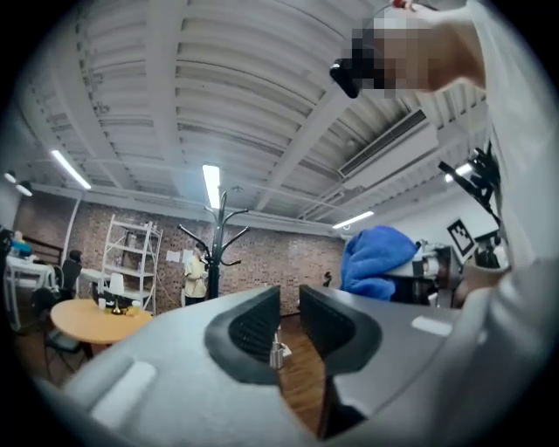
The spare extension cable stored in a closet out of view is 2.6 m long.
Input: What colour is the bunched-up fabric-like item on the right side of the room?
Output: The bunched-up item is blue.
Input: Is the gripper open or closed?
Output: It is open.
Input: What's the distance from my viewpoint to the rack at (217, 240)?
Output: 0.59 metres
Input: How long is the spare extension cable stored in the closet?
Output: The spare extension cable is 2.6 m long.
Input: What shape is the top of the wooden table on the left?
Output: The wooden table's top is round.
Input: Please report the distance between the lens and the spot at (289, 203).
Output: 3.19 metres
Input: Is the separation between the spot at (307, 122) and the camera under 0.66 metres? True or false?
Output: False
